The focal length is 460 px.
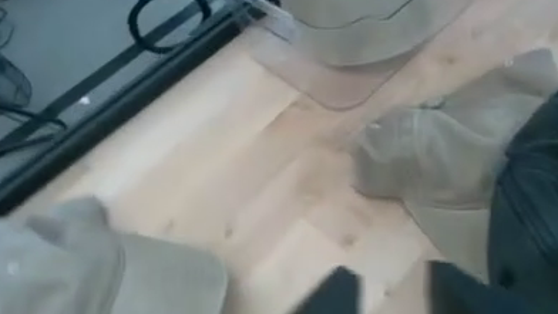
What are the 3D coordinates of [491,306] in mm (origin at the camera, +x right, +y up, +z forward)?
(36, -26, 73)

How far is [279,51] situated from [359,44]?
0.295 ft

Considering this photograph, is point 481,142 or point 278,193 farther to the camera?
point 278,193

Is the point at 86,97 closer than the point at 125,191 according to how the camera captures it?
No

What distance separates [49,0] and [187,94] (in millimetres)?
1989

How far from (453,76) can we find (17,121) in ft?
5.590

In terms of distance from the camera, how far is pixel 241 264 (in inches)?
14.58

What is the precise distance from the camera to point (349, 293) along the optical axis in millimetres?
84

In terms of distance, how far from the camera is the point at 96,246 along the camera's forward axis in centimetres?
36.1

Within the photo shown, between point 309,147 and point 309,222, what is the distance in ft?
0.249

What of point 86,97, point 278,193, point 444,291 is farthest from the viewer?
point 86,97

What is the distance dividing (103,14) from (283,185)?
1.887 m

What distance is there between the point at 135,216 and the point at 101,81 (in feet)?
5.027

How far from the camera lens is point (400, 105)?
0.427 m

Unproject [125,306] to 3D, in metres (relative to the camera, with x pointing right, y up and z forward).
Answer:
(-0.102, -0.101, 0.320)

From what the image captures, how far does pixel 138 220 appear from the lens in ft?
1.355

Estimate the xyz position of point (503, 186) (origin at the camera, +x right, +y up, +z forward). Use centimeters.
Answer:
(14.2, -1.8, 27.5)

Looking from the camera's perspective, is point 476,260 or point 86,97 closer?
point 476,260

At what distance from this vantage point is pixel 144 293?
0.328m

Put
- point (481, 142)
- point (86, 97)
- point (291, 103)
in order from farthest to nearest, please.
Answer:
point (86, 97) → point (291, 103) → point (481, 142)

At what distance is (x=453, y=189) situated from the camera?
0.322 metres

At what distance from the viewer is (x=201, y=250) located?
0.374 meters

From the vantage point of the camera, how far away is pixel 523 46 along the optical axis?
1.443 ft
